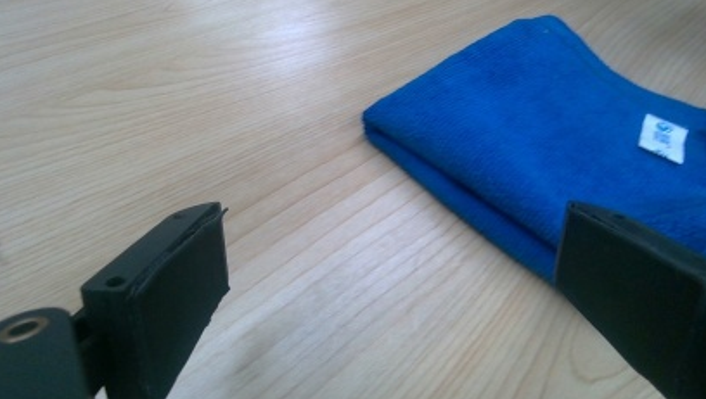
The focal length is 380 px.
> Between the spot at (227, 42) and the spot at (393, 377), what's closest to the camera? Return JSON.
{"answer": "spot at (393, 377)"}
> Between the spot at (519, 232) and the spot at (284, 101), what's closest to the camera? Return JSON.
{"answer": "spot at (519, 232)"}
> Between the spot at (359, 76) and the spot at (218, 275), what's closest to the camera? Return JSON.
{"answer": "spot at (218, 275)"}
